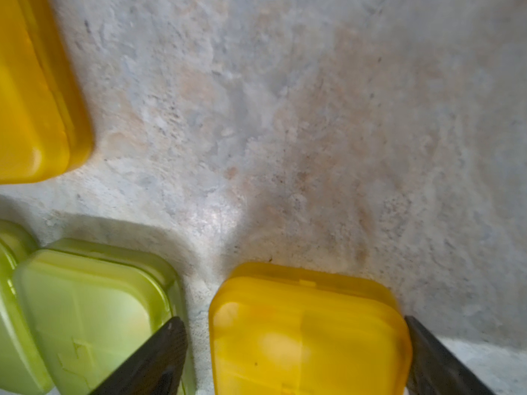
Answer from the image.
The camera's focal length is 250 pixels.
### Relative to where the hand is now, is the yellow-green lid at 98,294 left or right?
From the hand's current position, the yellow-green lid at 98,294 is to the left.

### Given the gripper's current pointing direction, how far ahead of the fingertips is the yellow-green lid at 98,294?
The yellow-green lid at 98,294 lies ahead of the gripper tips, along the gripper axis, by 9 millimetres.

